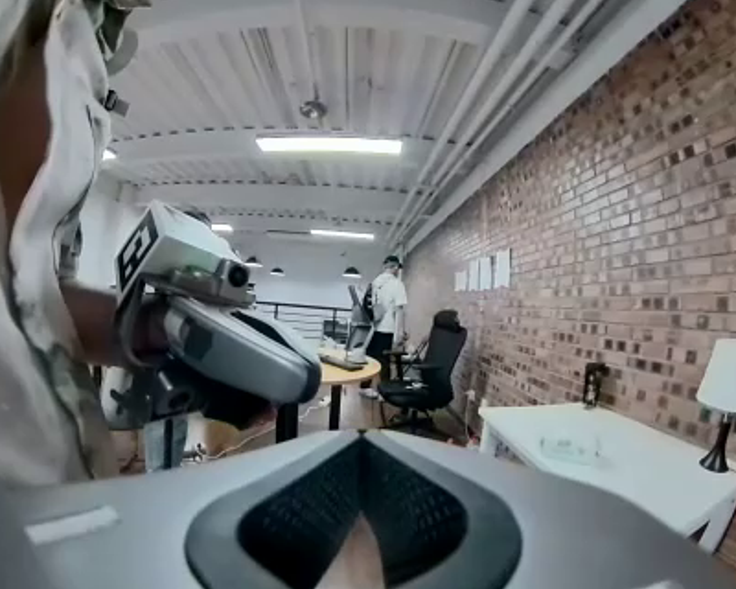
### If I drew a straight line from the surface at column 442, row 207 to the surface at column 227, row 346, how long would it be?
About 4.02m, straight-line.

### distance from camera to the surface at column 343, row 137?
It's 1.93m away.

### Identify the one closer to the camera: the surface at column 227, row 346 or the surface at column 442, row 207.
The surface at column 227, row 346 is the nearer one.

### Where along the depth axis is the surface at column 422, row 389, counting from the camera?
It's 2.16m away.

### Find the distance between the surface at column 359, row 120 and the camera.
Maybe 2.55m.

### For this image, determine the depth of the surface at column 536, row 264.
Its depth is about 1.62m.

### From the camera, how far is the surface at column 392, row 48?
It's about 1.62m away.

